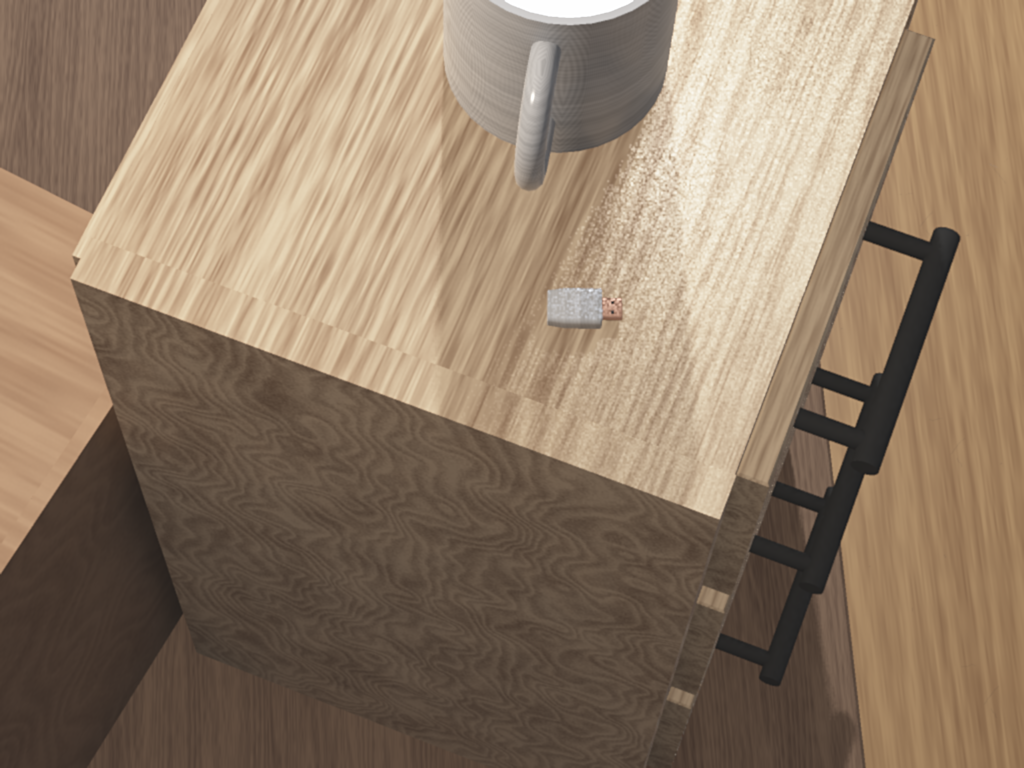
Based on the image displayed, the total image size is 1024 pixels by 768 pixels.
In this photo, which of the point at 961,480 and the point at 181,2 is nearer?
the point at 181,2

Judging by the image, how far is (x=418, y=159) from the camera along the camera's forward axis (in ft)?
2.653

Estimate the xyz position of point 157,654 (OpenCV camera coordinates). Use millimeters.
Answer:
(-182, 139, 1178)

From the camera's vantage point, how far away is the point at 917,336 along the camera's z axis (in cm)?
86.6

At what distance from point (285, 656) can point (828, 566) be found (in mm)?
290

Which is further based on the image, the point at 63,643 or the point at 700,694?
the point at 700,694

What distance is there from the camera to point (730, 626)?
1.192 metres

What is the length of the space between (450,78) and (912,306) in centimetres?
20.0

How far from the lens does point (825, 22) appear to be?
2.743ft

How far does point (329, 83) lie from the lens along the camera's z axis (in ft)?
2.692

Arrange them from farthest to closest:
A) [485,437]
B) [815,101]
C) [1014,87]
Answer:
[1014,87]
[815,101]
[485,437]

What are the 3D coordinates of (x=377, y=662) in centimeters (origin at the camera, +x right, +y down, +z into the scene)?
(-6.3, 13.0, 106.6)

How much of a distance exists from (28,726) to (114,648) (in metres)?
0.079

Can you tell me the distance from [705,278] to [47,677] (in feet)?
1.304

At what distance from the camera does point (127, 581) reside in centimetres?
107.1

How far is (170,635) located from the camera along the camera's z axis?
118.3 centimetres

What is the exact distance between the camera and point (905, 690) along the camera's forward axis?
1.846m
